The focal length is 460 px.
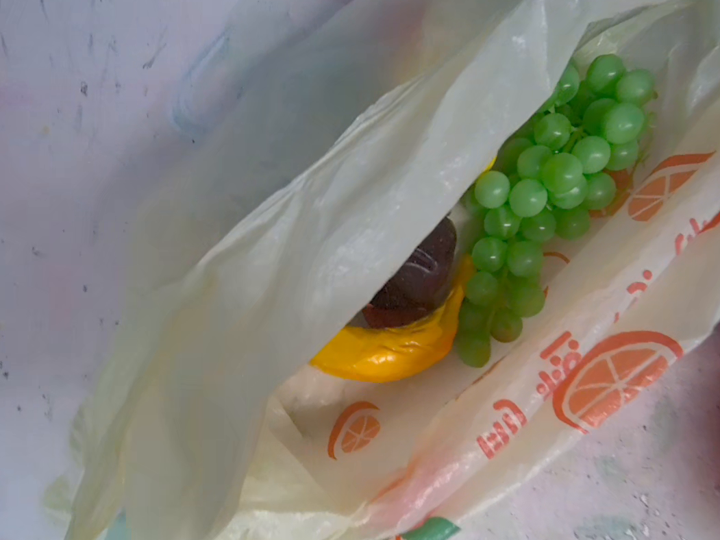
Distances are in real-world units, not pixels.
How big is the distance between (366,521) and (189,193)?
0.661 feet

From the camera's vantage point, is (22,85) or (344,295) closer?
(344,295)

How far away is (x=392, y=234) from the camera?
0.472ft

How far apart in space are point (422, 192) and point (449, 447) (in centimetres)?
10.3

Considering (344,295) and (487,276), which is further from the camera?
(487,276)

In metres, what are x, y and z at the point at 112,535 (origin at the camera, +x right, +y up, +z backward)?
(-0.136, -0.136, -0.234)

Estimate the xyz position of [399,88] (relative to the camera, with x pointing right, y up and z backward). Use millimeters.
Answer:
(12, 54, -156)

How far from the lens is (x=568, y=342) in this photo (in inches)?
7.99

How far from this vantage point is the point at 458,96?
0.148 m

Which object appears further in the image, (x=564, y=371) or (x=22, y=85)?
(x=22, y=85)

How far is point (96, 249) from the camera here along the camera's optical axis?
10.54 inches

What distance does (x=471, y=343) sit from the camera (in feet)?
0.869

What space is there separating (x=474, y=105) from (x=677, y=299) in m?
0.139

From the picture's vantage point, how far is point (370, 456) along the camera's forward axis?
0.746ft

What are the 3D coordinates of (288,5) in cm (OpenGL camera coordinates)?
(-4.8, 15.9, -31.6)

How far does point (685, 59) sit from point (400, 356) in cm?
19.9

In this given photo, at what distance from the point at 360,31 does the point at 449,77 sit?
192mm

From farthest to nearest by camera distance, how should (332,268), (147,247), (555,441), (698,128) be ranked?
(147,247), (698,128), (555,441), (332,268)

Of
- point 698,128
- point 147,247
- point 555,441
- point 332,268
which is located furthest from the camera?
point 147,247

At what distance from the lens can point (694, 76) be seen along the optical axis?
9.62 inches

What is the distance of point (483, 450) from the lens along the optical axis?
188mm

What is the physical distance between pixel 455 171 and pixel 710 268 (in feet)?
0.474

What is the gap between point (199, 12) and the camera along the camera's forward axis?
1.013 ft
